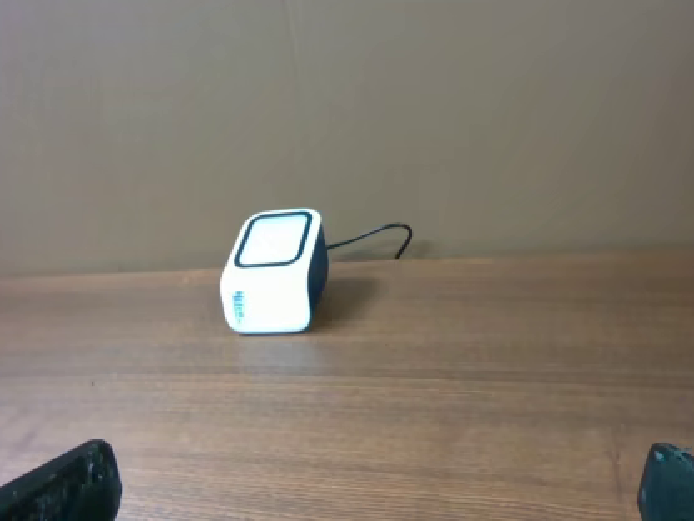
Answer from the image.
<question>farther from camera: point (536,30) than point (334,486)? Return a boolean.</question>
<answer>true</answer>
<question>Quick check: how far is point (60,500) from point (149,189)?</question>
<answer>683mm</answer>
<question>From where this photo was taken, how far away is point (60,500)?</question>
<answer>81mm</answer>
<question>Is point (476,281) less than 1400mm from the camera? Return a boolean.</question>
<answer>true</answer>
<question>Looking at this photo, would you say point (149,189) is nearer to the camera than point (558,356)? Return a boolean.</question>
<answer>false</answer>
<question>What's the z-distance of point (179,80) from the camera?</question>
<answer>643mm</answer>
<question>what's the real distance point (334,486) to point (558,356)</question>
<answer>206mm</answer>
